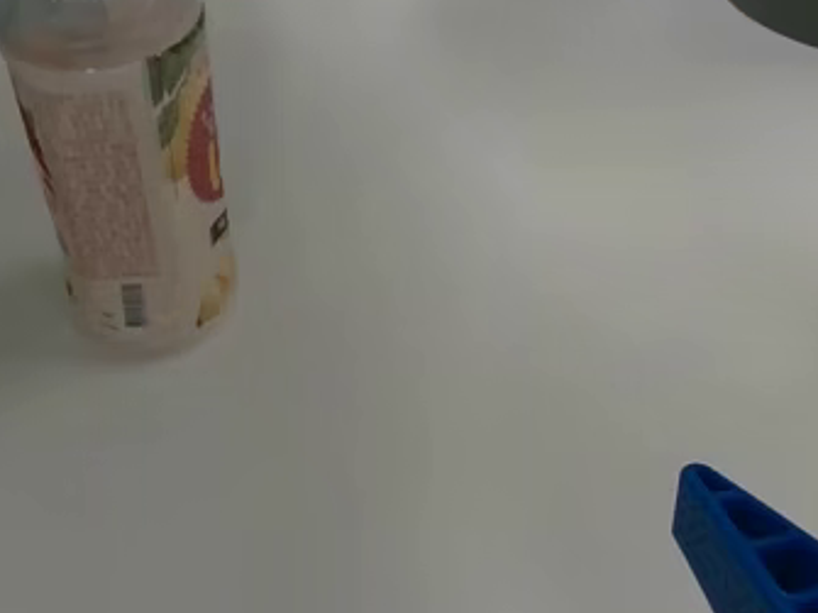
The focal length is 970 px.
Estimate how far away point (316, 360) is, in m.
0.385
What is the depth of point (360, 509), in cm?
33.9
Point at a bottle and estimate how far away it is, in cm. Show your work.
Position in the image: (103, 35)
Opposite edges: (16, 92), (204, 39)
Size in the image = sqrt((204 - 16)^2 + (92 - 39)^2) = 195 px
Actual size: about 6.3 cm
Depth = focal length * actual size / size in the image = 970 * 6.3 / 195 = 31.3 cm
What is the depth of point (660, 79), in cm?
52.4
